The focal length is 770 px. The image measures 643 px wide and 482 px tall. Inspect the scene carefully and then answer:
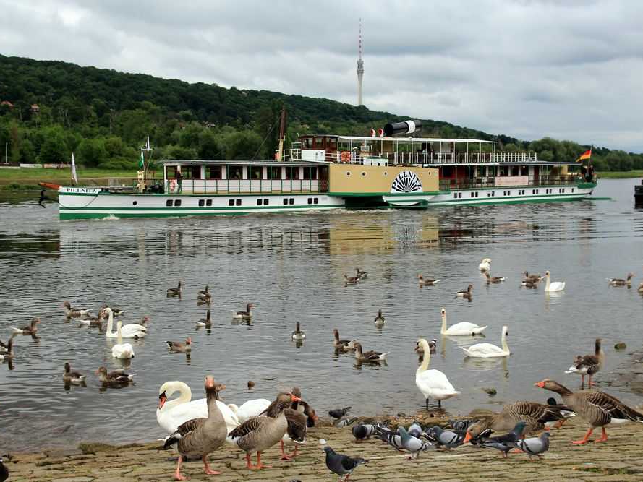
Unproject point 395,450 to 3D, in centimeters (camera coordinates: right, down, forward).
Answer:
(106, 301, 1103)

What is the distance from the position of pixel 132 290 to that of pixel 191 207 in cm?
3444

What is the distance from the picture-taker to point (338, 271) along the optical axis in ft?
108

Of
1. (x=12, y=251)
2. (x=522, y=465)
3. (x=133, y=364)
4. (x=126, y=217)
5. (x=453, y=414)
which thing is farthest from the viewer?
(x=126, y=217)

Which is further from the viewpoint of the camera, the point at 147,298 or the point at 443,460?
the point at 147,298

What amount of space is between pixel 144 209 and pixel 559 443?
52722 millimetres

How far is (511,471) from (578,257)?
29.9m

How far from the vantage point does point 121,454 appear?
11625 mm

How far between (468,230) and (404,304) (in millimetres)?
28148

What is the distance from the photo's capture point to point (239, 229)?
172 ft

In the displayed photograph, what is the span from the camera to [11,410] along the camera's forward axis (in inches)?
570

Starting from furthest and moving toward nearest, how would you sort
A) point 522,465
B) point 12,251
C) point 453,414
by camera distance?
point 12,251
point 453,414
point 522,465

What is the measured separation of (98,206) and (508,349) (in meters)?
46.6

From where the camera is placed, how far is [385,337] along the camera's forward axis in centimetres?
2033

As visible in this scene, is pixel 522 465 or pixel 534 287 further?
pixel 534 287

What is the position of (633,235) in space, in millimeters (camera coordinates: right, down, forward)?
(19933, -371, 49389)

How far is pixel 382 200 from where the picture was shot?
7241 centimetres

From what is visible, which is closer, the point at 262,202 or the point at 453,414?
the point at 453,414

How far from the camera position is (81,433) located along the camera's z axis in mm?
13325

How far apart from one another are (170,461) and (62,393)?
18.7 ft

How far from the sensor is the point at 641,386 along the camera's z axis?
51.1 feet

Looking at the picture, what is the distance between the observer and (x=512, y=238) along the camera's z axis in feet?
154

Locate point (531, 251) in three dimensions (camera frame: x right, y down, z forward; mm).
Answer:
(10969, 567, 40306)
